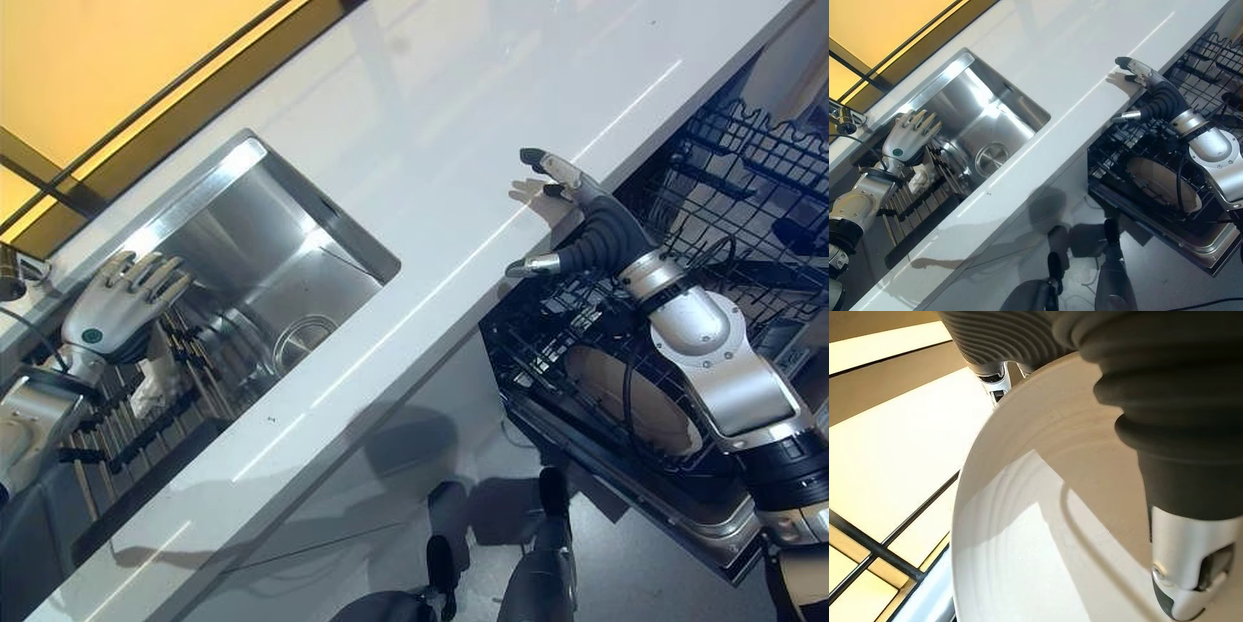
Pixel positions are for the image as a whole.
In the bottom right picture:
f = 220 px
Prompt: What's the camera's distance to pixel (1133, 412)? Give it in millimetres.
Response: 55 millimeters

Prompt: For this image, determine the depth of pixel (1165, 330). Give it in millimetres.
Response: 43 millimeters

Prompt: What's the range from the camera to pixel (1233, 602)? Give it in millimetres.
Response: 68 millimeters

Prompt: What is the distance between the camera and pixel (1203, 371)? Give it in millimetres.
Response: 44 millimeters

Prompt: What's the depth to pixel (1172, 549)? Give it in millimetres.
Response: 65 millimeters

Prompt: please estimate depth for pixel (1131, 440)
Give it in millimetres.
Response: 58 millimeters

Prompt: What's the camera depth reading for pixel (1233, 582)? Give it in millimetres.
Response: 67 millimeters

